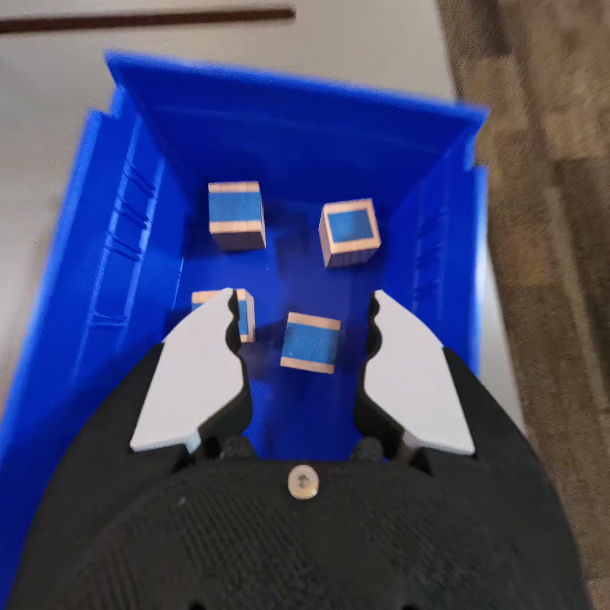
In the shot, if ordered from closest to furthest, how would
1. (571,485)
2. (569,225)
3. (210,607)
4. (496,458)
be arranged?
(210,607), (496,458), (571,485), (569,225)

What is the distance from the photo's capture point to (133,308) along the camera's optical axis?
0.574 feet

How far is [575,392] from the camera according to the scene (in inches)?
36.85

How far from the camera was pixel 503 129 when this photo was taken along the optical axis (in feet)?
3.483

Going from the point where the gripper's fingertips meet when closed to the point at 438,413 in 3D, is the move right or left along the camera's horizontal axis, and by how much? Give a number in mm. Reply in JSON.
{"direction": "right", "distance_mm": 36}

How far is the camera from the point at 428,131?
0.156 metres

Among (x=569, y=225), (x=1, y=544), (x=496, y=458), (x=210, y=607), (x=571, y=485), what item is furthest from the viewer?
(x=569, y=225)

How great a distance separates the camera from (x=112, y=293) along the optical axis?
0.158 m

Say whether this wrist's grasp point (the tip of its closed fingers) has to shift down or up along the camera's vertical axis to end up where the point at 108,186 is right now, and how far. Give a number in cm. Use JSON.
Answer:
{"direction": "up", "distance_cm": 6.0}

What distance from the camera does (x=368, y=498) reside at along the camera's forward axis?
0.048 meters

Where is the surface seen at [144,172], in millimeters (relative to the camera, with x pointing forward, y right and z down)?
(172, -108, -89)

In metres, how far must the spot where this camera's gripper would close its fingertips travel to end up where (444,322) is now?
0.083

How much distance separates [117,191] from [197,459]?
0.162m

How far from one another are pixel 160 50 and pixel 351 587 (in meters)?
0.399

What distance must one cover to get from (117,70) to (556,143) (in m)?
1.571

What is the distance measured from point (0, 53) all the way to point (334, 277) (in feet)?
1.279

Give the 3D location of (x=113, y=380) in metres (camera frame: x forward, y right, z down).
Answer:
(0.167, -0.125, 0.049)

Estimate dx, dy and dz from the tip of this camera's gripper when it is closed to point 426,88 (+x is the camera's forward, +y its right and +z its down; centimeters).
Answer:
(11.7, 12.5, -21.6)

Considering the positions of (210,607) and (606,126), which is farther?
(606,126)

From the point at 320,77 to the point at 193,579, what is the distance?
35.3 centimetres

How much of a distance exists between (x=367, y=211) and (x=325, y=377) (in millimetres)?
140

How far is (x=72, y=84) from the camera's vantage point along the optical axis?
248mm

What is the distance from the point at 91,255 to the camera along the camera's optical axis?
0.141 metres

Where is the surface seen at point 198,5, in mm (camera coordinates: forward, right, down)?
(265, -110, -310)

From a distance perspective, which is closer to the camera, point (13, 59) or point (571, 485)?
point (13, 59)

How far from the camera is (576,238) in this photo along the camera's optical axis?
1.015 m

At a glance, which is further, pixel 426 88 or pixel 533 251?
pixel 533 251
